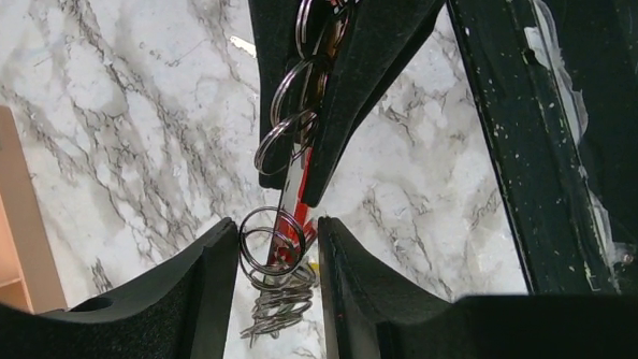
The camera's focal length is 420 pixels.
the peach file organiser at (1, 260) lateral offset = Left: 26.7 centimeters
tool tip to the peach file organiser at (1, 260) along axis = 10.8 centimeters
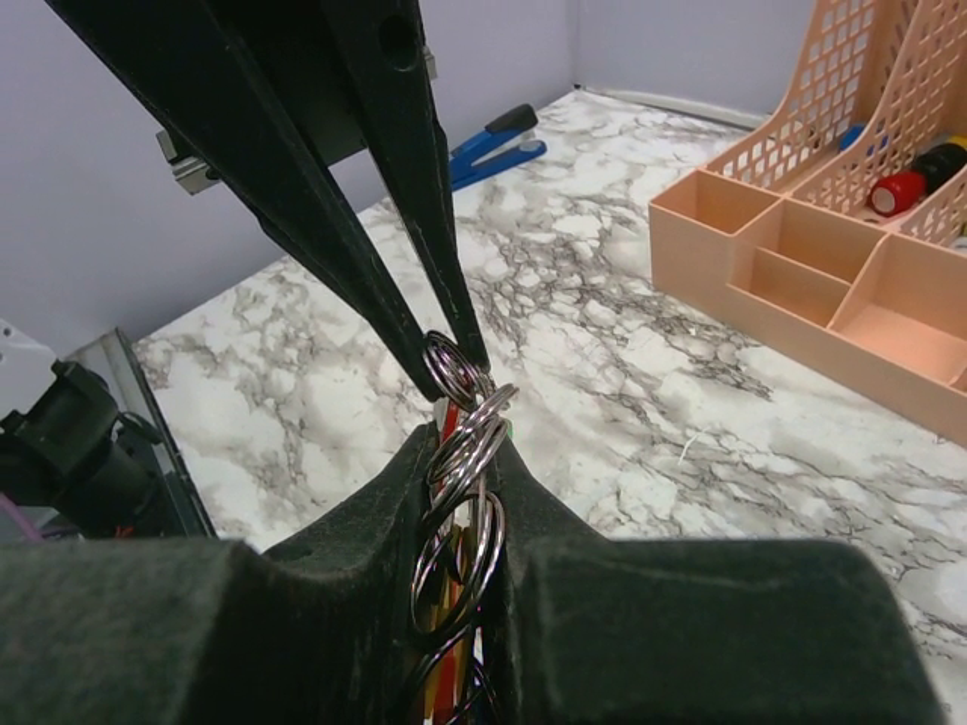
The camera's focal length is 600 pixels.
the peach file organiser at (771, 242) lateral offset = Right: 23.6 centimeters
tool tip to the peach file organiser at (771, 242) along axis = 28.6 centimeters
